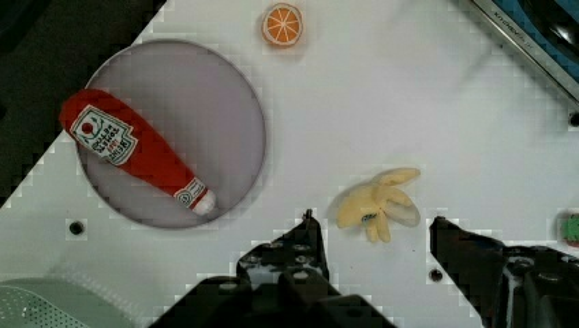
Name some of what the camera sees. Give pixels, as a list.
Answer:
- banana [377, 202]

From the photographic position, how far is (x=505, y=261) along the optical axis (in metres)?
0.125

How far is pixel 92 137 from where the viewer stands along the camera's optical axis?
47.7 cm

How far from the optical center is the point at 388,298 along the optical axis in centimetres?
57.0

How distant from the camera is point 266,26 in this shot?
1.795 ft

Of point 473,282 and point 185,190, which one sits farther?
point 185,190

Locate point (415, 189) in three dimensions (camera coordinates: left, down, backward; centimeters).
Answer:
(-16.2, 4.0, -57.0)

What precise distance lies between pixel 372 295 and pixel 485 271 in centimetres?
46.1

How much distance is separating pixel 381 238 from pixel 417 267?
0.064 m

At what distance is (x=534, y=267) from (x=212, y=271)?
49.3cm

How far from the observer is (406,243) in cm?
57.1

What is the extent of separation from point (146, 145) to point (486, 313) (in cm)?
44.0

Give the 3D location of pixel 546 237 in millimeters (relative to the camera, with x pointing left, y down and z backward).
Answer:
(-339, 105, -571)

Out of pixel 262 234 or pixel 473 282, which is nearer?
pixel 473 282

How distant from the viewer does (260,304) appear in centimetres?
10.6

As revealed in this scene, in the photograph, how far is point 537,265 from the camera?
0.400 feet

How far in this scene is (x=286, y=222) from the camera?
0.567m
